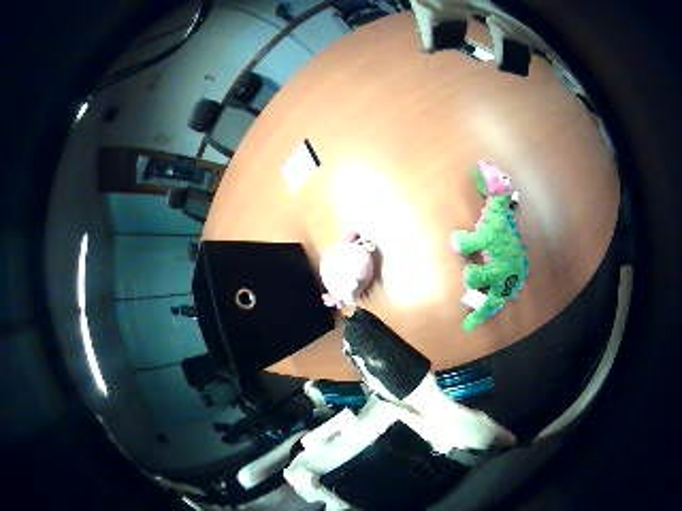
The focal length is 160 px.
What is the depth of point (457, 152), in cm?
25.0
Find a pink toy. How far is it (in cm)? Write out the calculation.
Location: (346, 267)
Edge pixels: (320, 270), (374, 270)
Size in pixels = 374 - 320 = 54 px
Actual size ≈ 11.0 cm
Distance from the camera = focal length · actual size / size in pixels = 160 · 11.0 / 54 = 32.6 cm
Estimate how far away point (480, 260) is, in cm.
23.9
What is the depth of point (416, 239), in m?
0.31
